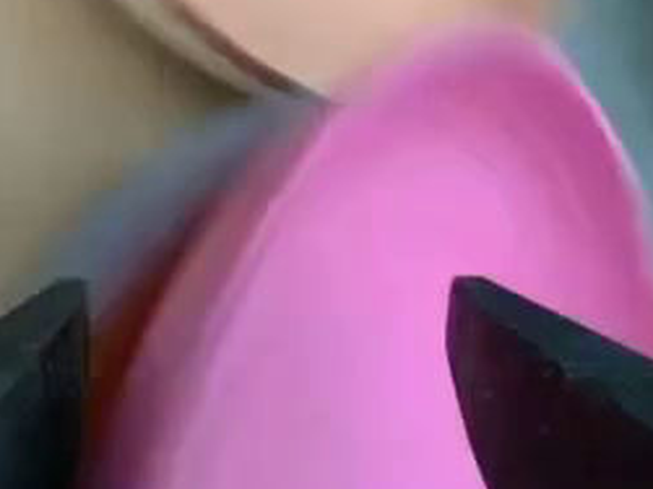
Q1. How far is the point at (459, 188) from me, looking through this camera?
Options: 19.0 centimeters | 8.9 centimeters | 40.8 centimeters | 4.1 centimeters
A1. 19.0 centimeters

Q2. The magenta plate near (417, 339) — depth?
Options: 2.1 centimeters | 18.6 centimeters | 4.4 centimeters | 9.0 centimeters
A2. 18.6 centimeters

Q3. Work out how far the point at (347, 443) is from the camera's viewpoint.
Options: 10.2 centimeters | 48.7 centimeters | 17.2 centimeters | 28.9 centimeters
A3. 17.2 centimeters

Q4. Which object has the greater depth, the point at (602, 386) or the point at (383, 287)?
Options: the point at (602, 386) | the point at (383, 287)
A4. the point at (383, 287)

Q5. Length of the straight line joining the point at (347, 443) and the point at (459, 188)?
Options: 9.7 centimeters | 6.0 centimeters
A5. 6.0 centimeters

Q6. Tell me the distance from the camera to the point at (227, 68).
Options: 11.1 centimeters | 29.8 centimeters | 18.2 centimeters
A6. 18.2 centimeters

